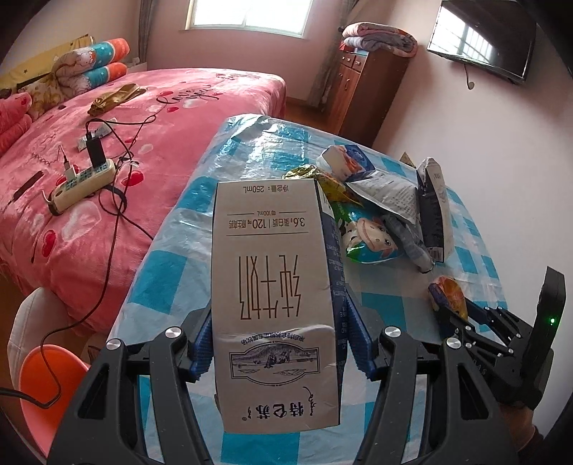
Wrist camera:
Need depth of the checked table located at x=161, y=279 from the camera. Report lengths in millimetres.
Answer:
Somewhere near 165 mm.
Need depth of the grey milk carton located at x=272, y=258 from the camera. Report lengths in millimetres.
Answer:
Somewhere near 97 mm.
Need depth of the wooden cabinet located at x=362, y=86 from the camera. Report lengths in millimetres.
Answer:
Somewhere near 1230 mm.
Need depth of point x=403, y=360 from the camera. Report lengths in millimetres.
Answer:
Somewhere near 58 mm.
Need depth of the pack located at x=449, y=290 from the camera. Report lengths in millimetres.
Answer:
Somewhere near 206 mm.
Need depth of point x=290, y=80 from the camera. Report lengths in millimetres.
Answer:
Somewhere near 2116 mm.
